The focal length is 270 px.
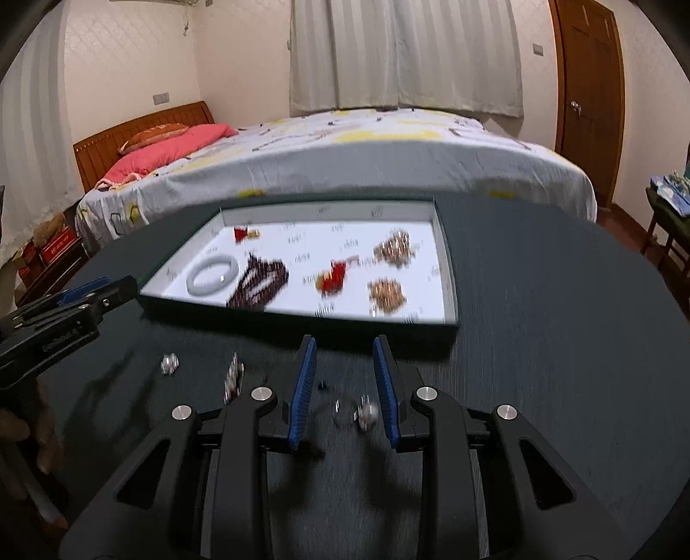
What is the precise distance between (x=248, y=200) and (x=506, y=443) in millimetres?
617

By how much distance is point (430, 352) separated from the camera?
0.606 feet

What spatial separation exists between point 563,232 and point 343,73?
69.91 inches

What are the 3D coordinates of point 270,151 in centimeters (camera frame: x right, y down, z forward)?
(-18.2, -30.7, 57.8)

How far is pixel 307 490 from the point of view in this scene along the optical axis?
0.383ft

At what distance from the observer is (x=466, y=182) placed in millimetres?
481

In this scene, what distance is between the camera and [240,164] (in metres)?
0.59

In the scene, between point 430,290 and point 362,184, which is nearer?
point 430,290

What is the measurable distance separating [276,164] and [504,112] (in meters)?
1.74

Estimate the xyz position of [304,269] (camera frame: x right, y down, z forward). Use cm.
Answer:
(-4.4, -1.0, 28.5)

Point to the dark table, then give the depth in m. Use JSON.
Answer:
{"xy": [560, 345], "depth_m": 0.167}

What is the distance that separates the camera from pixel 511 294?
22.4 centimetres

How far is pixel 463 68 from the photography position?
4.002 ft

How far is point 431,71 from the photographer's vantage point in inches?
51.00

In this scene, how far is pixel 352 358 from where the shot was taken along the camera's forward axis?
0.19 metres

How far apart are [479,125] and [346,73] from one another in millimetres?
945

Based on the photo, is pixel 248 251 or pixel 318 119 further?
pixel 318 119

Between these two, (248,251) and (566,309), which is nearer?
(566,309)
